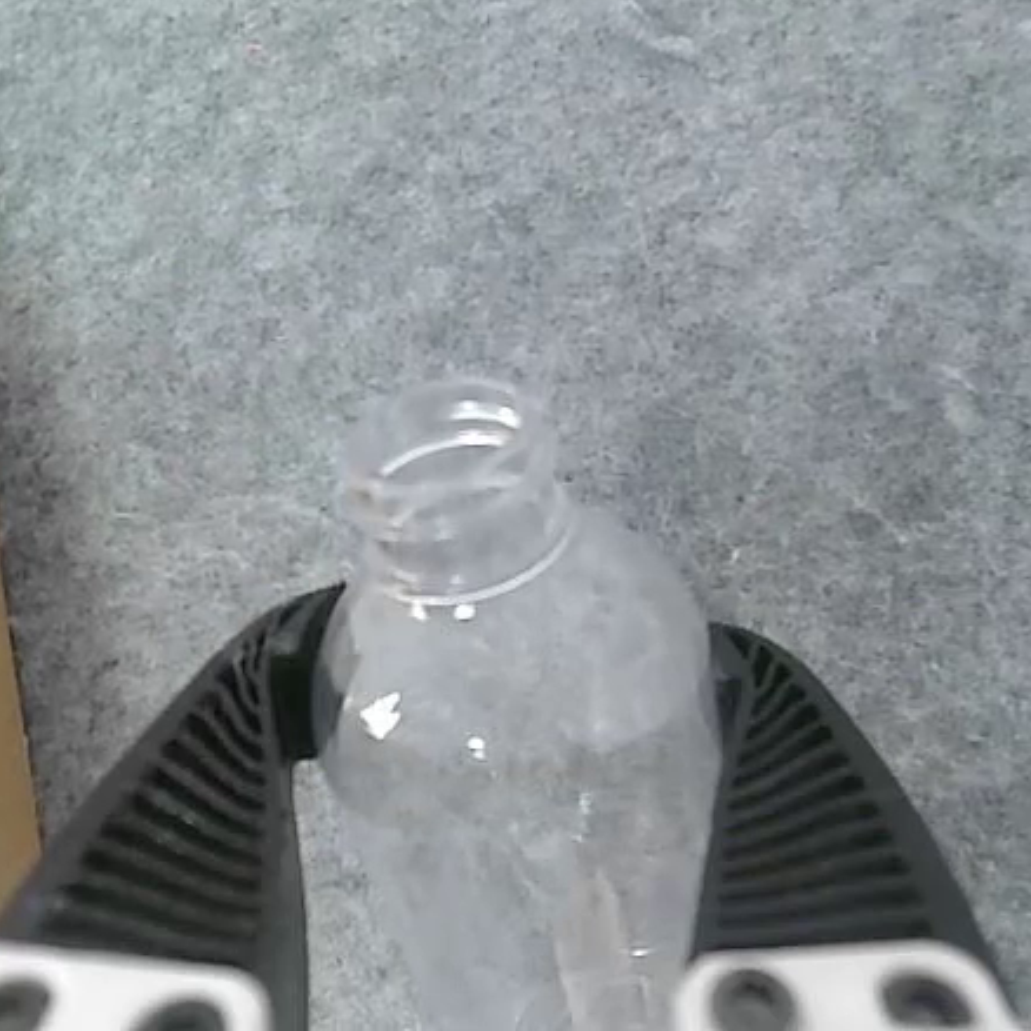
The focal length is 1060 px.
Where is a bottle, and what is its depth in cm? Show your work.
Position in the image: (516, 719)
Edges: (316, 704), (712, 704)
Span in pixels = 712 - 316 = 396 px
Physical span ~ 4.5 cm
Depth = focal length * physical span / span in pixels = 1060 * 4.5 / 396 = 12.0 cm
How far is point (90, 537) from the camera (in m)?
0.249
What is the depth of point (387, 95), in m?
0.274
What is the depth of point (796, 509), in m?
0.209
